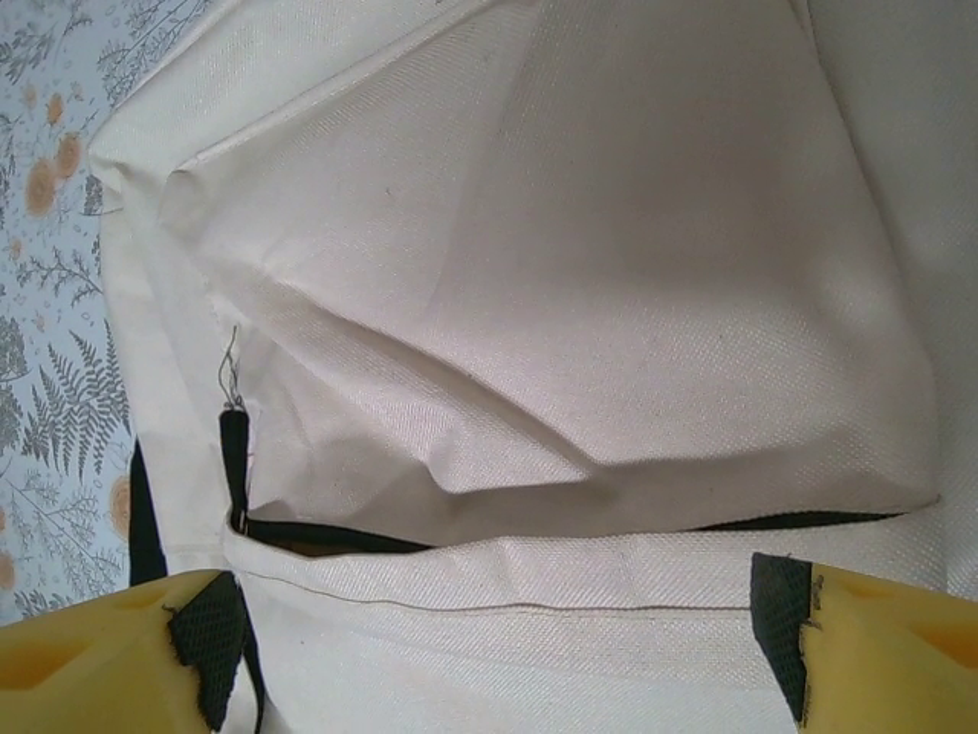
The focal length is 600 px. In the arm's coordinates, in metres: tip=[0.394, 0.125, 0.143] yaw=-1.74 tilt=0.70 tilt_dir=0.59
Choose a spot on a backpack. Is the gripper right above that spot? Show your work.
Backpack: at (582, 277)
Where the gripper would land: (602, 531)
Gap right in the picture: about -0.007 m
Gap up in the picture: about 0.060 m
Picture right, in the arm's axes = (cos(yaw), sin(yaw)) = (cos(-1.74), sin(-1.74)) = (-0.168, -0.986)
Picture up, in the arm's axes = (-sin(yaw), cos(yaw)) = (0.986, -0.168)
Move = gap right * picture right + gap up * picture up = -0.007 * (-0.168, -0.986) + 0.060 * (0.986, -0.168) = (0.060, -0.003) m
Goal = tip + move = (0.394, 0.125) + (0.060, -0.003) = (0.454, 0.122) m
Distance to move = sqrt(0.060^2 + (-0.003)^2) = 0.060 m
Lined up (within 0.02 m)? 0.060 >= 0.02, so no
